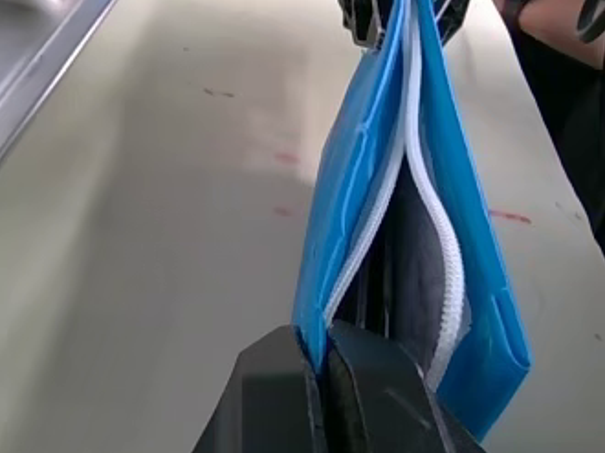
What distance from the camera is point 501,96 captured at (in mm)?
372

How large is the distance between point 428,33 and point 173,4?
232 mm

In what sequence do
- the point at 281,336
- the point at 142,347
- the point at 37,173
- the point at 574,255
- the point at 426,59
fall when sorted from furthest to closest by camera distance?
1. the point at 574,255
2. the point at 37,173
3. the point at 142,347
4. the point at 426,59
5. the point at 281,336

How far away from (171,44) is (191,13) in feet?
0.125

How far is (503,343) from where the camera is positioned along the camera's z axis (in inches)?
3.63

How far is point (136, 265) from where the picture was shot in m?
0.201

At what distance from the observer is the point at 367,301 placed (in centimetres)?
11.6

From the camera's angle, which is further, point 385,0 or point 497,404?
point 385,0

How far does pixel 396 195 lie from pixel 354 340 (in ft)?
0.128

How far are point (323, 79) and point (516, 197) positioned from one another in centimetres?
9.9

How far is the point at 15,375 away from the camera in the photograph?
0.161 m

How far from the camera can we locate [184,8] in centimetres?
35.1

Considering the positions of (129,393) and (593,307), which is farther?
(593,307)

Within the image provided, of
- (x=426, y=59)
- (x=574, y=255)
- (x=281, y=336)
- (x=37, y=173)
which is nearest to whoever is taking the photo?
(x=281, y=336)

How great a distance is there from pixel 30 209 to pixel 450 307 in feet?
0.492

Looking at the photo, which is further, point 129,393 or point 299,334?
point 129,393

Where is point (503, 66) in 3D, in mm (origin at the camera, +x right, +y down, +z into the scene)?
(108, -86, 406)

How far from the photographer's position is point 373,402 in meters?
0.071

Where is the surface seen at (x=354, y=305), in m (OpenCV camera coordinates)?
(0.008, 0.012, 0.112)

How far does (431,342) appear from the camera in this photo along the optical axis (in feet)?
0.332

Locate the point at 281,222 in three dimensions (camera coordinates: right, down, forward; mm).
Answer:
(-7, -1, 236)

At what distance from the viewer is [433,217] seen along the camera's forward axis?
0.110 meters

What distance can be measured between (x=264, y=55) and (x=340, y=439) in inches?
11.03
